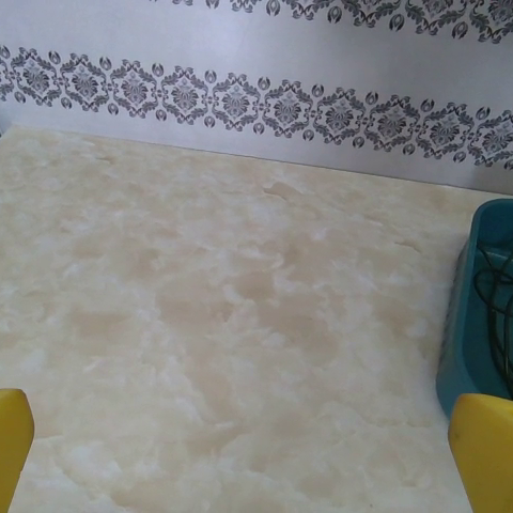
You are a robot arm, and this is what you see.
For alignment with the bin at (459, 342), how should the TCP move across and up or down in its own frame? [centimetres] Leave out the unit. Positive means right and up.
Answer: [15.7, -11.3]
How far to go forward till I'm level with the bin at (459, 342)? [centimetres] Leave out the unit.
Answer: 17.5
